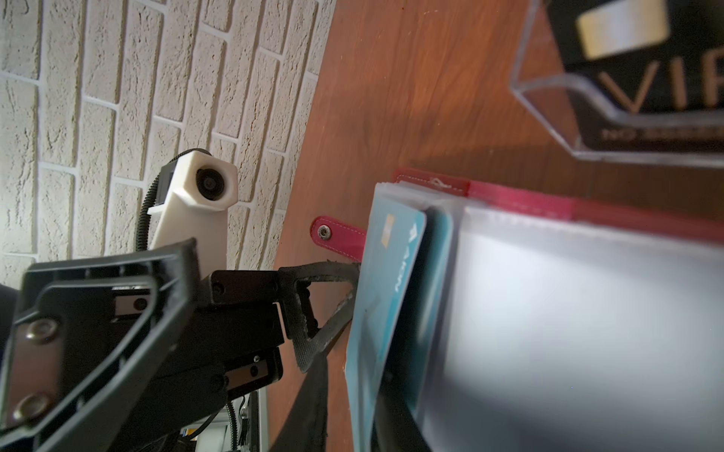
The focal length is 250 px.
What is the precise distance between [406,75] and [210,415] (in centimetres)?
20.4

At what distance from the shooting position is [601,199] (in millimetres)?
62

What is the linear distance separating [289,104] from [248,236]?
27.2 centimetres

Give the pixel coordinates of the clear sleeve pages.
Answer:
(568,332)

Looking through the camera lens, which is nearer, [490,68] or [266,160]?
[490,68]

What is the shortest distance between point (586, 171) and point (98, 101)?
599mm

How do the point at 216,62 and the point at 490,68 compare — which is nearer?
the point at 490,68

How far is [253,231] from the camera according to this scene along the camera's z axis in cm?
55.3

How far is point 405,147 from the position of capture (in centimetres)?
14.8

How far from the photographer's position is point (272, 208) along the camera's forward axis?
553 millimetres

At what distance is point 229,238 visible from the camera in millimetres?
541

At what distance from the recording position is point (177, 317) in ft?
0.212

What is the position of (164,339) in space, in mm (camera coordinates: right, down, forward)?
(-47, 29, 65)

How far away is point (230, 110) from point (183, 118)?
0.260 feet

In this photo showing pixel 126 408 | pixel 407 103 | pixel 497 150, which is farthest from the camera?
pixel 407 103

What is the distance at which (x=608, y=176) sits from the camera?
0.203 ft

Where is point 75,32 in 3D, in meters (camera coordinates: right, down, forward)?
(-0.403, -0.263, 0.377)

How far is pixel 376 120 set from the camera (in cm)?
19.2
